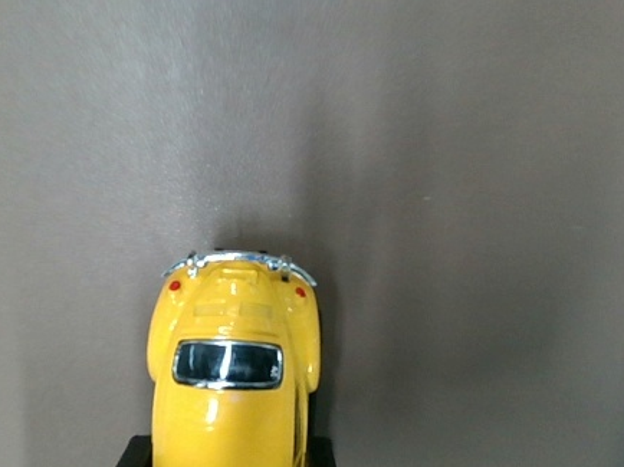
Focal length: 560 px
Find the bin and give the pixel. No bin in view, so I can't say.
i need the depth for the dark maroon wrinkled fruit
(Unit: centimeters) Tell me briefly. This photo doesn't show any dark maroon wrinkled fruit.
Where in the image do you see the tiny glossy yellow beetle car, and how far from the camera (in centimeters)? [229, 423], 13.5 cm
